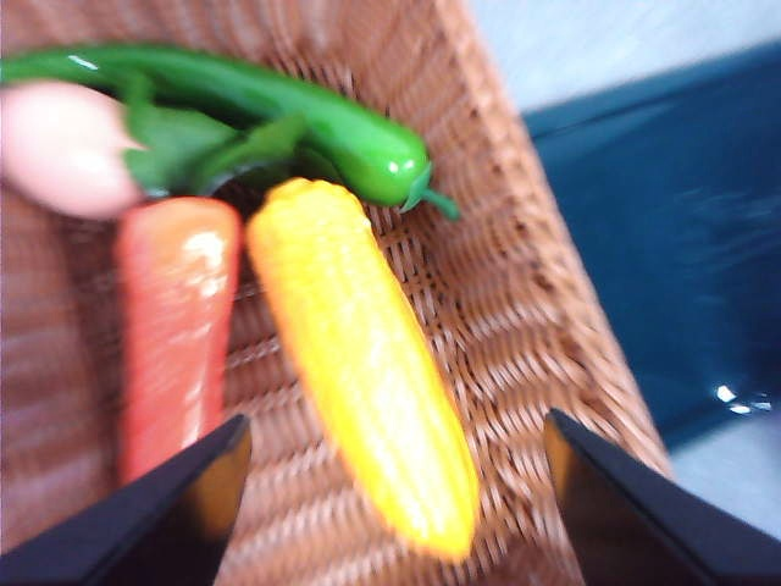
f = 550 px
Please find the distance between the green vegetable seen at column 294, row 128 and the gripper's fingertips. 13.0 cm.
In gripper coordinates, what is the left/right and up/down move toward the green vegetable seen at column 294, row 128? 4.0 cm left, 5.6 cm up.
